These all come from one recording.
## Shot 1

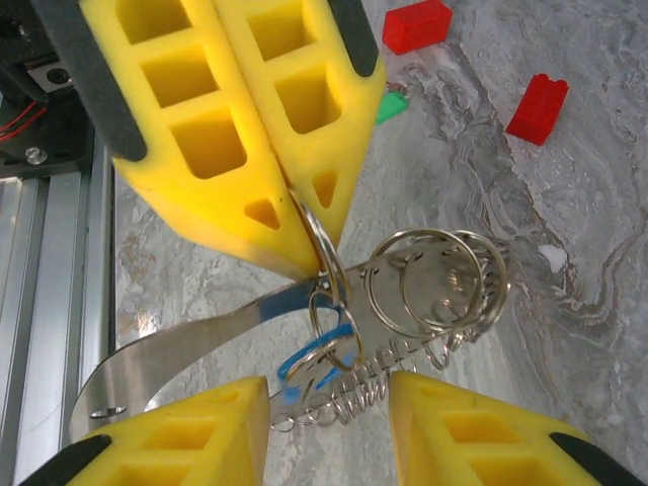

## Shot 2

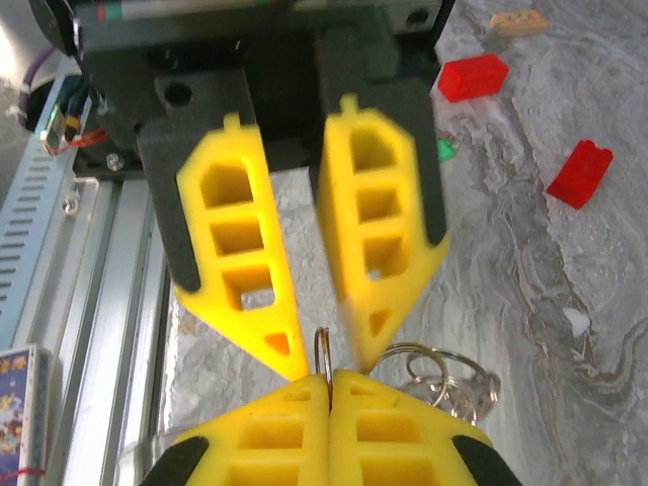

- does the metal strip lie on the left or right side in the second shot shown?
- Left
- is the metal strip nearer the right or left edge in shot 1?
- Left
